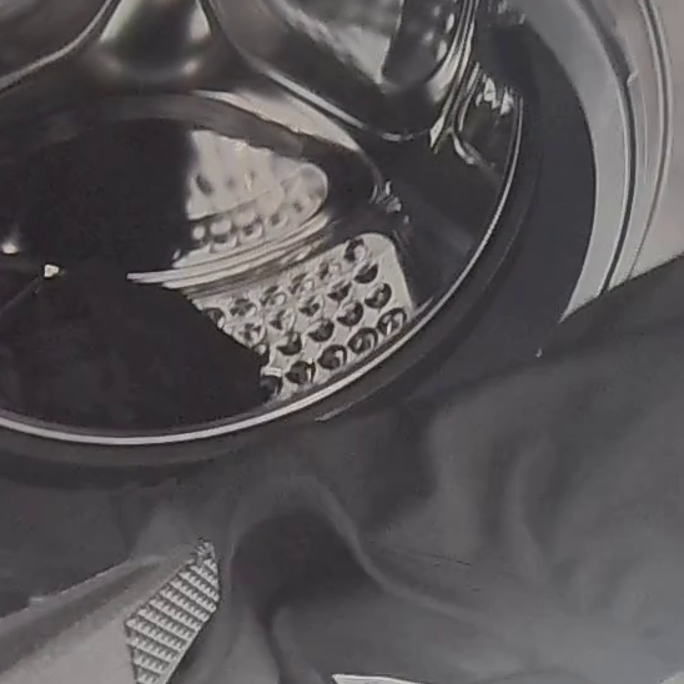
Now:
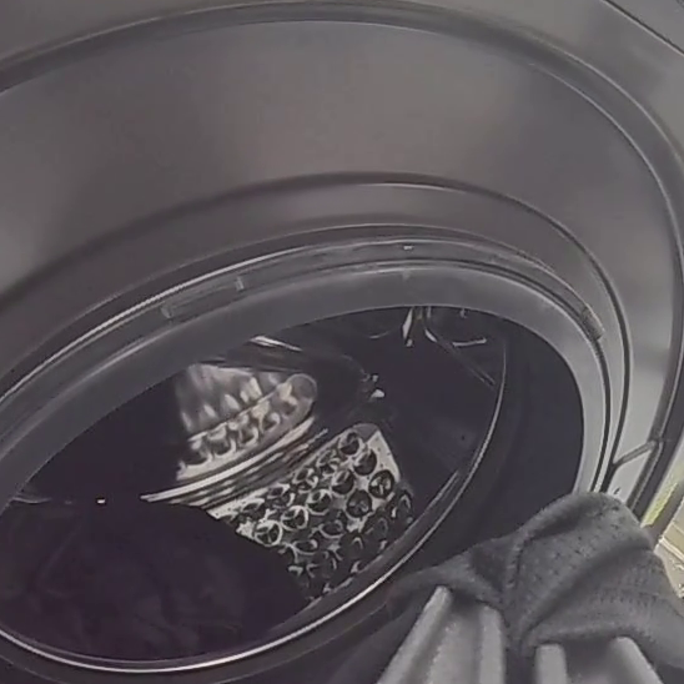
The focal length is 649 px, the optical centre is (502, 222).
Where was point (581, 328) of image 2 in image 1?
[602, 47]
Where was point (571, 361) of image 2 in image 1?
[584, 97]
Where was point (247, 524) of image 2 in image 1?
[230, 320]
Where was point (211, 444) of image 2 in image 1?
[213, 236]
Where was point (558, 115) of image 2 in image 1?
out of view
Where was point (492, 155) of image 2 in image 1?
out of view
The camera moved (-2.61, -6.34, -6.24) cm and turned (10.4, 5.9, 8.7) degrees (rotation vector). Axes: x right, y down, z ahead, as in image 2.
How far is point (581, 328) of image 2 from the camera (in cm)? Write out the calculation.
In image 1: (602, 47)
Lens distortion: small
With the camera's turn undone = (602, 47) rotated by (-10.4, -5.9, -8.7) degrees = (515, 162)
Disparity in y = 162 - 328 = -166 px
Pixels from centre = 162 - 222 = -60 px
Depth = (focal length × move down - pixels from centre × move ahead) / disparity = (649 × (-6.34) - (-60) × (-6.24)) / (-166) = (-4114.66 - 374.4) / (-166) = -4489.06 / (-166) = 27.0 cm
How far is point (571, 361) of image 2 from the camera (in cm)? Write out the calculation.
In image 1: (584, 97)
Lens distortion: small
With the camera's turn undone = (584, 97) rotated by (-10.4, -5.9, -8.7) degrees = (505, 211)
Disparity in y = 211 - 361 = -150 px
Pixels from centre = 211 - 222 = -11 px
Depth = (focal length × move down - pixels from centre × move ahead) / disparity = (649 × (-6.34) - (-11) × (-6.24)) / (-150) = (-4114.66 - 68.64) / (-150) = -4183.3 / (-150) = 27.9 cm
